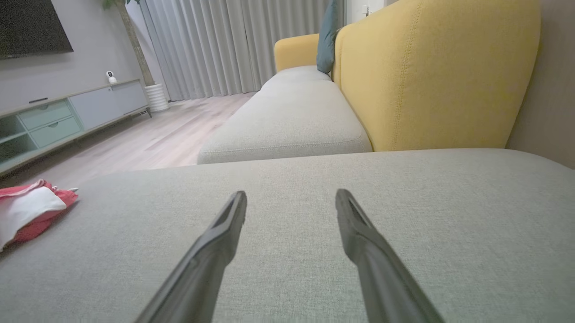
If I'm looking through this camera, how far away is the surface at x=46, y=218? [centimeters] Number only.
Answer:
36.3
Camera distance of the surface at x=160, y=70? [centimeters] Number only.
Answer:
367.3
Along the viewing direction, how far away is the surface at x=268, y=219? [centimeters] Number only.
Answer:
30.3
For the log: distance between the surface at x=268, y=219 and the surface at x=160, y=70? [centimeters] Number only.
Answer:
440.7
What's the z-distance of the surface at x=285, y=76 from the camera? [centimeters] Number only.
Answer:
196.7
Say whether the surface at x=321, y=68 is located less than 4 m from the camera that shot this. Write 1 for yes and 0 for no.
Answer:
1
